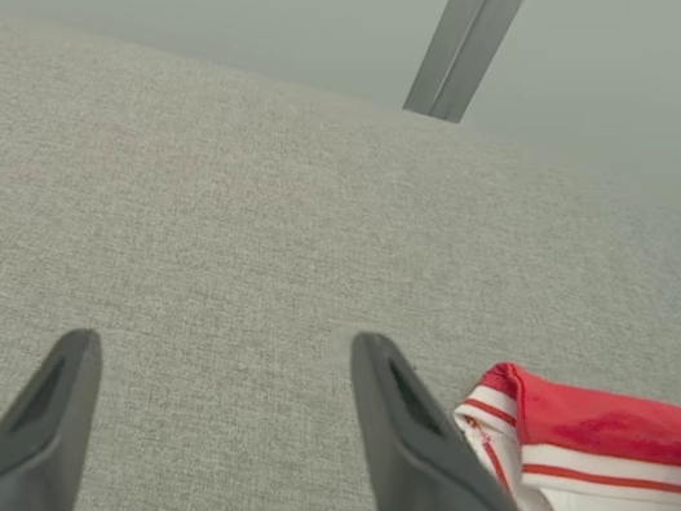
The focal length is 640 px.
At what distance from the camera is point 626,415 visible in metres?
0.277

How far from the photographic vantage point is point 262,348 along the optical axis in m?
0.265

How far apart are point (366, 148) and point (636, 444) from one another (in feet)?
0.773

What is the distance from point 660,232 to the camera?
46.0cm

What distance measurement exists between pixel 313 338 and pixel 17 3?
2.210 feet

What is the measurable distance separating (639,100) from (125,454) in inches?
31.29

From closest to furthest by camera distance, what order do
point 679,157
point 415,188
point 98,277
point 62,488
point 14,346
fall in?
1. point 62,488
2. point 14,346
3. point 98,277
4. point 415,188
5. point 679,157

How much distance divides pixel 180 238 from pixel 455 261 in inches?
5.79

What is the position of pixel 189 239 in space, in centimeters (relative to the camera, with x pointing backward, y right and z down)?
(-30.0, -7.2, -0.8)

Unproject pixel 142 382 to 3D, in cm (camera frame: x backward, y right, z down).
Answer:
(-23.3, -7.6, 4.9)

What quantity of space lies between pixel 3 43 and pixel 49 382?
41.1 centimetres

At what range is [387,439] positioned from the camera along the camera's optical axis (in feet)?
0.286

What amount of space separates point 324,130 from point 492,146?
5.36 inches

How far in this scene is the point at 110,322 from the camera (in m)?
0.248

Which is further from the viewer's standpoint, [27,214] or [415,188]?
[415,188]

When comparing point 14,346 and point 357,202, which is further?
point 357,202

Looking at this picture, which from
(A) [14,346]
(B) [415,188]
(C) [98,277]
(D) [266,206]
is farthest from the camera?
(B) [415,188]

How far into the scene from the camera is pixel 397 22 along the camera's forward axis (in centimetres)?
76.8

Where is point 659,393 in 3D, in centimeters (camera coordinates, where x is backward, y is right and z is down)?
(-32.6, 14.9, 6.7)

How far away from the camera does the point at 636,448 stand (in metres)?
0.272

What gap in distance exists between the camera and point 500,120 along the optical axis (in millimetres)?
846

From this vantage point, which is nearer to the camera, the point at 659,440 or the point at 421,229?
the point at 659,440

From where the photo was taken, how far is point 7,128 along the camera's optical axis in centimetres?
32.5
